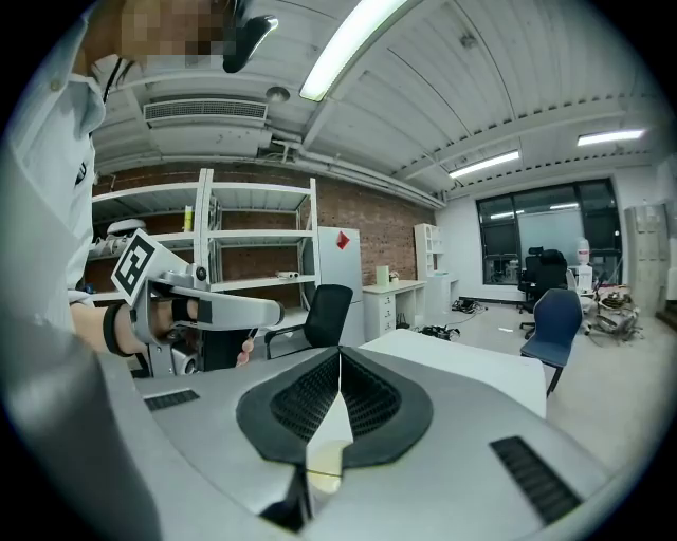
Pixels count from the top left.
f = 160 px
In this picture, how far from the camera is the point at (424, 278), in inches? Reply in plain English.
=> The camera is separated from the point at (424, 278) by 126.1 in.
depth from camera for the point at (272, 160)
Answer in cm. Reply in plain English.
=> The point at (272, 160) appears at a camera distance of 175.1 cm.
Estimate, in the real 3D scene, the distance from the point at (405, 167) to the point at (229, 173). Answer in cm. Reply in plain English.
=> The distance of the point at (405, 167) from the point at (229, 173) is about 298.6 cm.
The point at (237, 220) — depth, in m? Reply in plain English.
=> The distance from the camera to the point at (237, 220) is 1.683 m.
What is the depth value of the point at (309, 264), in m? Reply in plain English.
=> The point at (309, 264) appears at a camera distance of 1.790 m.
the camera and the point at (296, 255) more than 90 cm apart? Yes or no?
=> Yes.
